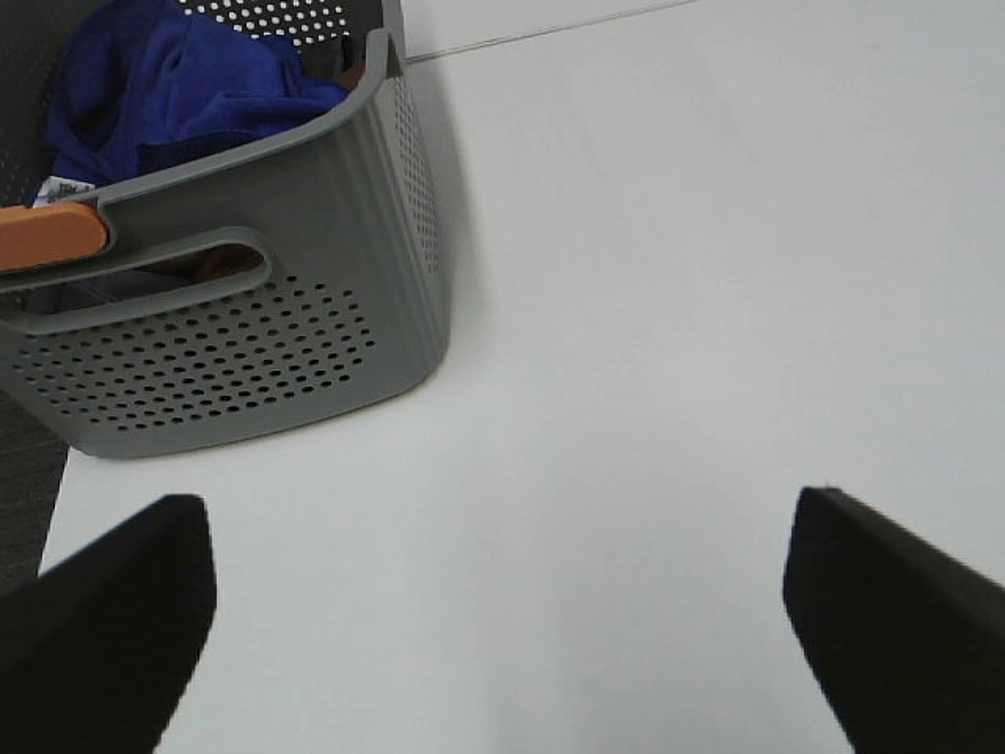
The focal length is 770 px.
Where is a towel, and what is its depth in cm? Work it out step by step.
Location: (167, 87)
Endpoints: (49, 110), (287, 41)
Span in pixels = √((287 − 49)² + (110 − 41)²) = 248 px
True span ≈ 17.4 cm
Depth = focal length × true span ÷ span in pixels = 770 × 17.4 ÷ 248 = 54.0 cm
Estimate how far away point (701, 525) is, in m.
0.38
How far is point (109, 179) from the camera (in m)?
0.50
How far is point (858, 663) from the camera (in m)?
0.10
